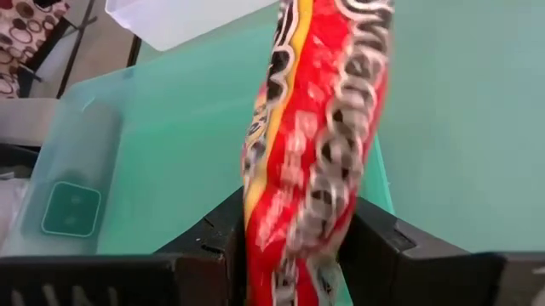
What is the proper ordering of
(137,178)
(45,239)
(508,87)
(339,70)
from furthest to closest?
(137,178)
(45,239)
(508,87)
(339,70)

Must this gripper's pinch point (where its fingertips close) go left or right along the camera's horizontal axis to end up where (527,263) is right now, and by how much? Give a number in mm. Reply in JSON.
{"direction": "right", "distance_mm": 23}

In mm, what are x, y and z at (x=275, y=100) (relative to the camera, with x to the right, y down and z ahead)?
(1, -13, 68)

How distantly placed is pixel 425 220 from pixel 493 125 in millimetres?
78

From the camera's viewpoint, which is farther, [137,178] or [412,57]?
[137,178]

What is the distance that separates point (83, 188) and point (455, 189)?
30.1 centimetres

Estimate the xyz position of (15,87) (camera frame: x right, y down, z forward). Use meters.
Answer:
(-2.176, -0.555, 2.327)

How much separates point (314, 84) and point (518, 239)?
166 millimetres

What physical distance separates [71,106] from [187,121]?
10.5 cm

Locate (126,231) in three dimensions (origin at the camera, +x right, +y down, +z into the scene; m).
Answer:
(-0.132, 0.071, 0.249)

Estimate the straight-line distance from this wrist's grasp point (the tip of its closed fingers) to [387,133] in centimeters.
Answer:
12.3

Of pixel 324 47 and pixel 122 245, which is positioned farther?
pixel 122 245

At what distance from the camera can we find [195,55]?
224 millimetres

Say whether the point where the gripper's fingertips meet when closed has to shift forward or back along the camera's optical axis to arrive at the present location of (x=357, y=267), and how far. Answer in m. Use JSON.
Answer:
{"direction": "back", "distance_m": 0.029}

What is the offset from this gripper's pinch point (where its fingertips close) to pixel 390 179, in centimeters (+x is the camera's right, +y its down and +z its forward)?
(6.9, -0.1, 8.0)

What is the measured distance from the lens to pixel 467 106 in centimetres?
19.0

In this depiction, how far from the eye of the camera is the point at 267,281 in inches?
2.66

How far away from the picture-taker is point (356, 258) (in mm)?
81

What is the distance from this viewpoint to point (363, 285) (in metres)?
0.08

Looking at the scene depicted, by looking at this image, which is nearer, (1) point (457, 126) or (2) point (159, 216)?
(1) point (457, 126)

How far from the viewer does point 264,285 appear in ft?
0.22

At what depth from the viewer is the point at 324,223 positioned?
0.07 meters

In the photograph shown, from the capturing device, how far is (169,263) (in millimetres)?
35

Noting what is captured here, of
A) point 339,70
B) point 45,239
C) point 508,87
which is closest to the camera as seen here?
point 339,70

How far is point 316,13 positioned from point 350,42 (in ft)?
0.04

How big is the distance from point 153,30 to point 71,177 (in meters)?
0.18

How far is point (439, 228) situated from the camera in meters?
0.17
